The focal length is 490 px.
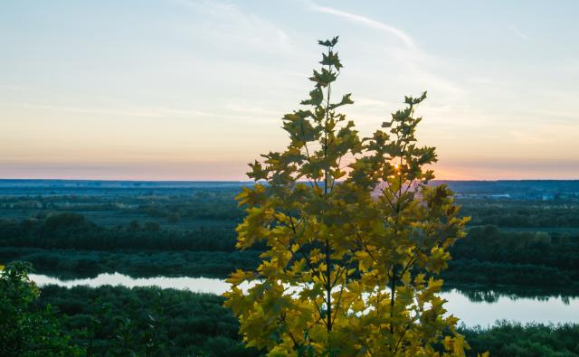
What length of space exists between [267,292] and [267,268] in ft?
0.67

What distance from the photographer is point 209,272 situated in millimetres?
34719

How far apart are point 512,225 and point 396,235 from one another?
61.9 meters

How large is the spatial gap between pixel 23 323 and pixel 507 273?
105ft

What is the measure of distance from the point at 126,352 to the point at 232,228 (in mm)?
49164

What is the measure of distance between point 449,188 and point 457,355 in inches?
51.7

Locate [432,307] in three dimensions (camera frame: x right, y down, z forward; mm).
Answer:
(1066, 962, 3646)

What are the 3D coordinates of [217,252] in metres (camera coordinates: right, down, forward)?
(-5.96, 6.15, 40.66)

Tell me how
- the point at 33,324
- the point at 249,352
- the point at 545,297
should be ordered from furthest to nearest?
the point at 545,297, the point at 249,352, the point at 33,324

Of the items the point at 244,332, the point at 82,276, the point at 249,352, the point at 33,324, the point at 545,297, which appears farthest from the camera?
the point at 82,276

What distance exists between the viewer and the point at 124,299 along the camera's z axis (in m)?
20.3

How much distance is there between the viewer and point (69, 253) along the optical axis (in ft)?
133

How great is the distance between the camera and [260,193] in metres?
3.65

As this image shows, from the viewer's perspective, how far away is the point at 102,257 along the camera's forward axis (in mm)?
39031

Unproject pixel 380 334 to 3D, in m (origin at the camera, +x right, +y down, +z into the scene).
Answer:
(0.70, 1.20, 3.76)

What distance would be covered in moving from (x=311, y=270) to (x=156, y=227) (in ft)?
162

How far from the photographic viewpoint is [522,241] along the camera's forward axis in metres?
38.4

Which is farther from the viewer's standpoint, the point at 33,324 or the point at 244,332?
the point at 33,324

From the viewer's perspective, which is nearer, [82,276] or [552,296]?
[552,296]

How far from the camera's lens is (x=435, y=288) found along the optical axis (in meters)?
3.91

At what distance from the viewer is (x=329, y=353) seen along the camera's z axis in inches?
134

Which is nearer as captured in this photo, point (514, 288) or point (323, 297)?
point (323, 297)

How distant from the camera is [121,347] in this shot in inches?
201
